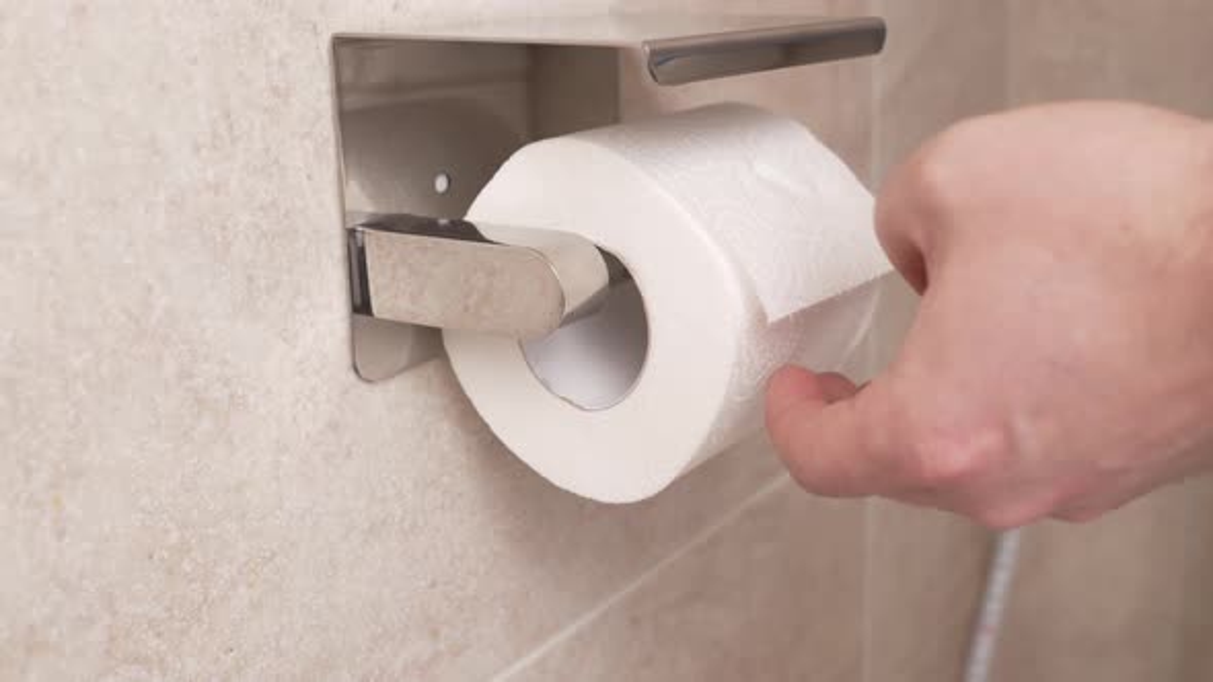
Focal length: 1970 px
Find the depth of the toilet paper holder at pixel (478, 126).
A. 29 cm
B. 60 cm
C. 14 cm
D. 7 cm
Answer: B
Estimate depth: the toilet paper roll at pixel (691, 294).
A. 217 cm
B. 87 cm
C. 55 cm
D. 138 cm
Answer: C
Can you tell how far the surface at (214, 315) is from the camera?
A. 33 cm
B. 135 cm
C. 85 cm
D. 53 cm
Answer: D
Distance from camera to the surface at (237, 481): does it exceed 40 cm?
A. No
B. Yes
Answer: B
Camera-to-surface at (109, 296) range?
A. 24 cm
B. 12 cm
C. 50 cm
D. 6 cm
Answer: C
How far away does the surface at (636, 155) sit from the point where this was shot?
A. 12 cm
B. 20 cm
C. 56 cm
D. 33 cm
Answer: C
